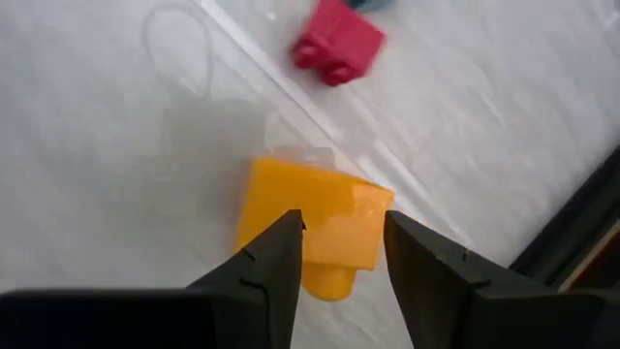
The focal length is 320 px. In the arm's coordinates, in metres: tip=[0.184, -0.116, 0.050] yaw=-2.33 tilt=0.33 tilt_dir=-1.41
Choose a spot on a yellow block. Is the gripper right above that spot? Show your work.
Yellow block: pixel (320, 228)
Spot straight below the gripper: (323, 213)
Offset right in the image ≈ -0.001 m
Offset up in the image ≈ -0.006 m
Image right, in the arm's axes = (cos(yaw), sin(yaw)) = (cos(-2.33), sin(-2.33)) = (-0.688, -0.725)
Image up, in the arm's axes = (-sin(yaw), cos(yaw)) = (0.725, -0.688)
Move = offset right · image right + offset up · image up = -0.001 · (-0.688, -0.725) + (-0.006) · (0.725, -0.688) = (-0.004, 0.005) m
New position = tip + move = (0.184, -0.116) + (-0.004, 0.005) = (0.180, -0.111) m
Distance to move = √((-0.004)² + 0.005²) = 0.006 m
Lined up (within 0.02 m)? 0.006 < 0.02, so yes
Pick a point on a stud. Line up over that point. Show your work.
Stud: pixel (329, 281)
Spot straight below the gripper: (323, 213)
Offset right in the image ≈ 0.004 m
Offset up in the image ≈ -0.032 m
Image right, in the arm's axes = (cos(yaw), sin(yaw)) = (cos(-2.33), sin(-2.33)) = (-0.688, -0.725)
Image up, in the arm's axes = (-sin(yaw), cos(yaw)) = (0.725, -0.688)
Move = offset right · image right + offset up · image up = 0.004 · (-0.688, -0.725) + (-0.032) · (0.725, -0.688) = (-0.026, 0.019) m
New position = tip + move = (0.184, -0.116) + (-0.026, 0.019) = (0.158, -0.097) m
Distance to move = √((-0.026)² + 0.019²) = 0.032 m
Lined up before the move (within 0.02 m)? 0.032 ≥ 0.02, so no
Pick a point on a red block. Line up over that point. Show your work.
Red block: pixel (338, 41)
Spot straight below the gripper: (323, 213)
Offset right in the image ≈ 0.007 m
Offset up in the image ≈ 0.070 m
Image right, in the arm's axes = (cos(yaw), sin(yaw)) = (cos(-2.33), sin(-2.33)) = (-0.688, -0.725)
Image up, in the arm's axes = (-sin(yaw), cos(yaw)) = (0.725, -0.688)
Move = offset right · image right + offset up · image up = 0.007 · (-0.688, -0.725) + 0.070 · (0.725, -0.688) = (0.046, -0.053) m
New position = tip + move = (0.184, -0.116) + (0.046, -0.053) = (0.230, -0.169) m
Distance to move = √(0.046² + (-0.053)²) = 0.070 m
Lined up before the move (within 0.02 m)? 0.070 ≥ 0.02, so no
